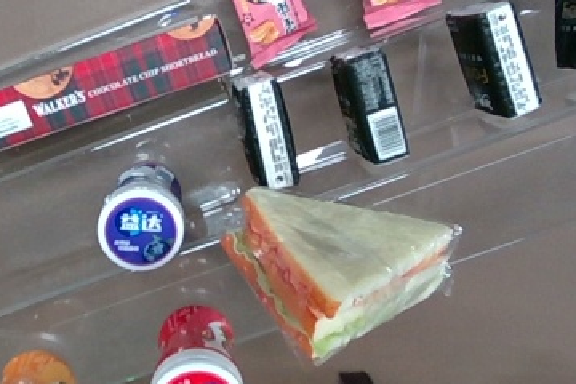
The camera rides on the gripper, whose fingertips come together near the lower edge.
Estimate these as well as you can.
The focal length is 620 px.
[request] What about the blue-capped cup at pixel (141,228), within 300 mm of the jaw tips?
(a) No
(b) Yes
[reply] (b) Yes
